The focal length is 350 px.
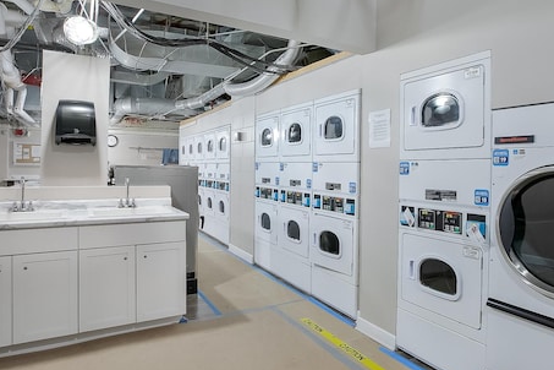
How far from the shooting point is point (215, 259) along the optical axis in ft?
17.9

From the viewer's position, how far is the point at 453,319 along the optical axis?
7.71 feet

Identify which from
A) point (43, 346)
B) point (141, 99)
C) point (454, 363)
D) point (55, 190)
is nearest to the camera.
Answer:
point (454, 363)

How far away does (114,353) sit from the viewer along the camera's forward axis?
2.75m

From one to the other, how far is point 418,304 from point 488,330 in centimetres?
51

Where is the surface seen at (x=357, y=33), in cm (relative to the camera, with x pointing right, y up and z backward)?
(67, 126, -286)

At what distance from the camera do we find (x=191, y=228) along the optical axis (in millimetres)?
4011

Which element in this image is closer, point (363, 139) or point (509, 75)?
point (509, 75)

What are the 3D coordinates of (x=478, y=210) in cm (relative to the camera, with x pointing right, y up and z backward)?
(126, -15, -217)

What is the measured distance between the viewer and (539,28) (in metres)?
1.87

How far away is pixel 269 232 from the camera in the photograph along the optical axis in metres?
4.72

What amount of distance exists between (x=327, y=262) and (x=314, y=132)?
1367mm

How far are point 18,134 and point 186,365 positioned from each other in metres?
9.47

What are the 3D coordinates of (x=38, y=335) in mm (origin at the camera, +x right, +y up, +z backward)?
(-1786, -1120, -2699)

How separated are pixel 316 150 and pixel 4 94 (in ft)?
20.4

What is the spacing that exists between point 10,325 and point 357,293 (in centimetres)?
274

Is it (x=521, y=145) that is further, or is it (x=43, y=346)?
(x=43, y=346)

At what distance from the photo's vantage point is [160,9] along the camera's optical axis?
225 cm

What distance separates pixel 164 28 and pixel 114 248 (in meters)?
2.87

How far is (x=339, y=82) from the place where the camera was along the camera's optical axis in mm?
3413

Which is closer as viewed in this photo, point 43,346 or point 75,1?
point 43,346

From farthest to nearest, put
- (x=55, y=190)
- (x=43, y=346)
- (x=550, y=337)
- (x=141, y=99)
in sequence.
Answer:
1. (x=141, y=99)
2. (x=55, y=190)
3. (x=43, y=346)
4. (x=550, y=337)

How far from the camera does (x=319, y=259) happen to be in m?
3.71
